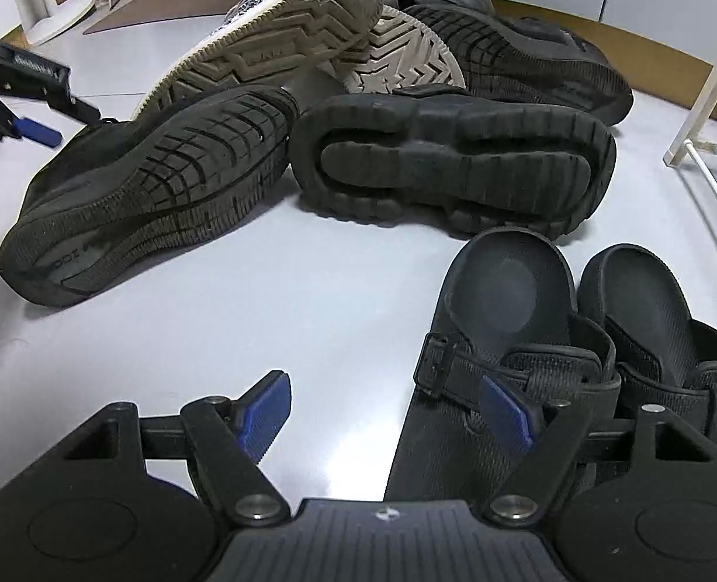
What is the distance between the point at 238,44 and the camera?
33.1 centimetres

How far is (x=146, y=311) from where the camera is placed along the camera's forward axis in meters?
0.321

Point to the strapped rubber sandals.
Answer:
(562, 349)

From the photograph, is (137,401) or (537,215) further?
(537,215)

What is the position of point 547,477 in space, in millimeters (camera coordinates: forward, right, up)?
(64, 32, -32)

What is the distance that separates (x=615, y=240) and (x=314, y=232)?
0.873 ft

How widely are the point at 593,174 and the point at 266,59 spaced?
307 millimetres

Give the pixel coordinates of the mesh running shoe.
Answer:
(148, 191)

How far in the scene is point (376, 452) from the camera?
0.833ft

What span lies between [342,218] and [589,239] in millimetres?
216

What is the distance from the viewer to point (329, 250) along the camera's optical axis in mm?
346

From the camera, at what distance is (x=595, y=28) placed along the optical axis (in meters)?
0.454

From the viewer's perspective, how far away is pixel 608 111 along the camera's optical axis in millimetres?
411

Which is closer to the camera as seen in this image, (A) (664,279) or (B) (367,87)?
(A) (664,279)

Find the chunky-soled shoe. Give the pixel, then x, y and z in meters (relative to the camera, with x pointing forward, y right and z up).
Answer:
[451, 168], at (0.311, 0.069, 0.091)

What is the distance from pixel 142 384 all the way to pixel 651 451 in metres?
0.308

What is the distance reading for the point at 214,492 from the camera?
0.063m

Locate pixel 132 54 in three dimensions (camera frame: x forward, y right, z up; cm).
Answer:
(65.0, -43.3, 43.6)

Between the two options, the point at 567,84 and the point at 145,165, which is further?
the point at 567,84

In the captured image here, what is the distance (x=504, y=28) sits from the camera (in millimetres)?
393
